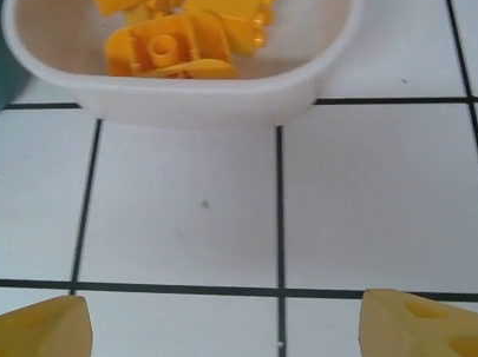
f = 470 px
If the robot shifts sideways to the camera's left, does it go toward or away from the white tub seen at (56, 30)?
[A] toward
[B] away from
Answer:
A
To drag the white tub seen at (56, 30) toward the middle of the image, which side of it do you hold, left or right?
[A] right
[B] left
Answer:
A
